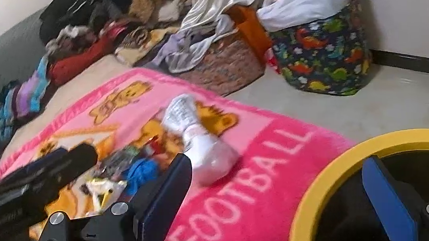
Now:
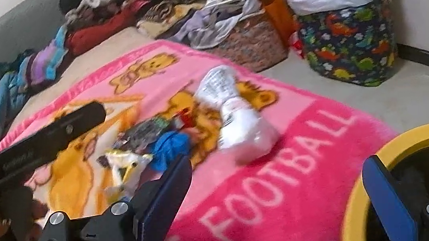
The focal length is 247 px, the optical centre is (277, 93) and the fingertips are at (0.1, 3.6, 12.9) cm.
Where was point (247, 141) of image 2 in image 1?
[204, 165]
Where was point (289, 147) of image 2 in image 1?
[247, 167]
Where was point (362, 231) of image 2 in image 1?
out of view
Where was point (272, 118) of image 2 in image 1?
[232, 141]
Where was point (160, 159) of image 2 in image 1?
[133, 185]
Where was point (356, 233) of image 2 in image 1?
out of view
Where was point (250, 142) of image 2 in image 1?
[207, 166]
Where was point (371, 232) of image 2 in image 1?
out of view
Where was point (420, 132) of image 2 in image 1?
[379, 142]
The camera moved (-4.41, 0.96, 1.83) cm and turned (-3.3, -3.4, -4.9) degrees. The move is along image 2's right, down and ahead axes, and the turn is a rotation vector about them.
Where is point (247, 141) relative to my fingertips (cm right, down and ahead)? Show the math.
Match in image 1: (204, 165)
Lens distortion: too large to triangulate
Estimated depth ≈ 27.5 cm
Right of the camera ≈ -3.4 cm
Down from the camera ≈ 5.5 cm
From the fingertips = (right, down, depth) - fingertips = (-3.4, 5.5, 27.5) - (0.1, 3.6, 12.9) = (-3.5, 1.9, 14.6) cm
Between the fingers? no
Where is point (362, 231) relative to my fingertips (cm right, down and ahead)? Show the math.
Match in image 1: out of view, so can't triangulate
Estimated depth ≈ 17.4 cm
Right of the camera ≈ 7.1 cm
Down from the camera ≈ 11.6 cm
From the fingertips = (right, down, depth) - fingertips = (7.1, 11.6, 17.4) - (0.1, 3.6, 12.9) = (7.0, 8.0, 4.5) cm
Between the fingers? no
